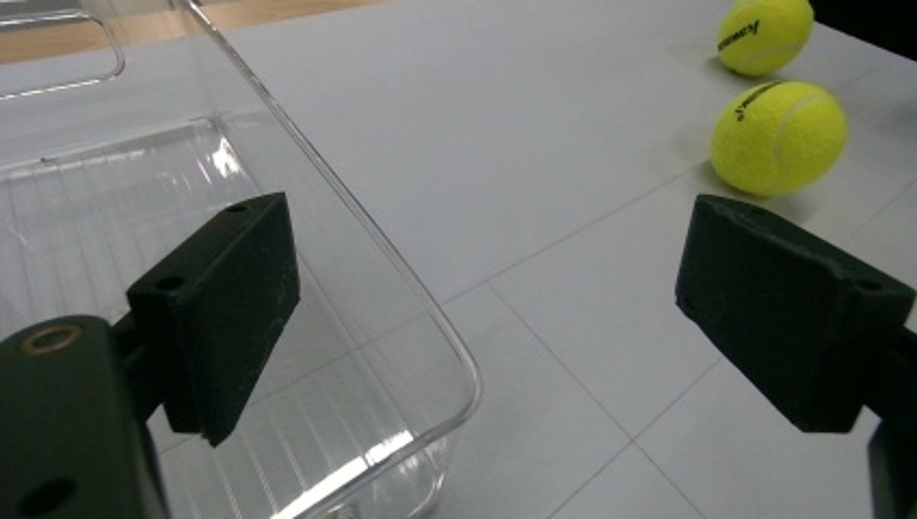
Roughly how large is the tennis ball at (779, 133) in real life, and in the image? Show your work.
Real size ≈ 6.1 cm
Endpoints: (779, 83), (779, 193)
Apparent size = 193 - 83 = 110 px
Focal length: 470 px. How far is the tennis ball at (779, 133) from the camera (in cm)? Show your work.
Depth = focal length * real size / apparent size = 470 * 6.1 / 110 = 26.1 cm
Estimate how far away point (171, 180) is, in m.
0.239
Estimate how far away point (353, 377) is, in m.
0.181
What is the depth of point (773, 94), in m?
0.258
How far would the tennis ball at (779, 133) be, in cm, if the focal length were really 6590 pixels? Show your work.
Depth = focal length * real size / apparent size = 6590 * 6.1 / 110 = 365.4 cm
